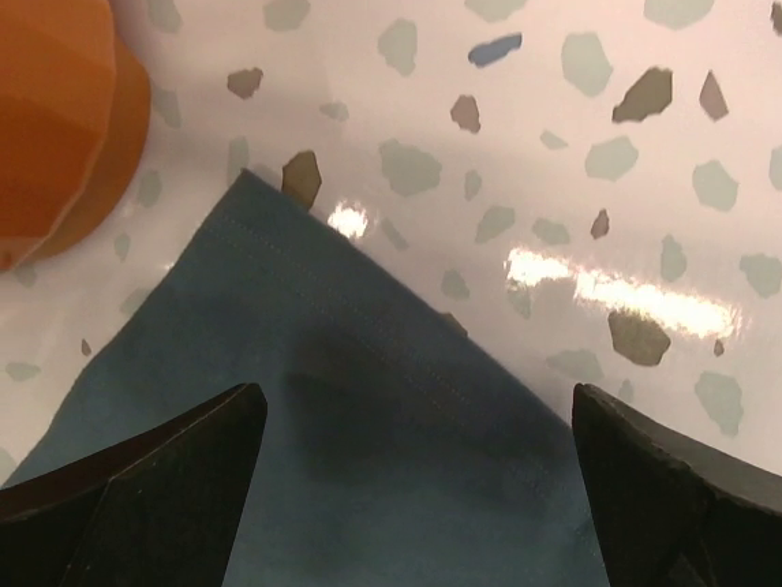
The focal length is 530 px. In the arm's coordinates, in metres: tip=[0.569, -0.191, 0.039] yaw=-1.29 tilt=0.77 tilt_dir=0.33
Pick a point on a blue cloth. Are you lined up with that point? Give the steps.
Blue cloth: pixel (416, 503)
Spot straight below the gripper: (421, 383)
Gap right in the picture ≈ -0.001 m
Gap up in the picture ≈ -0.039 m
Picture right, in the arm's axes = (cos(yaw), sin(yaw)) = (cos(-1.29), sin(-1.29)) = (0.277, -0.961)
Picture up, in the arm's axes = (-sin(yaw), cos(yaw)) = (0.961, 0.277)
Move = gap right * picture right + gap up * picture up = -0.001 * (0.277, -0.961) + (-0.039) * (0.961, 0.277) = (-0.038, -0.010) m
Target = tip + move = (0.569, -0.191) + (-0.038, -0.010) = (0.531, -0.201) m
Distance to move = sqrt((-0.038)^2 + (-0.010)^2) = 0.039 m
Lined up (within 0.02 m)? 0.039 >= 0.02, so no
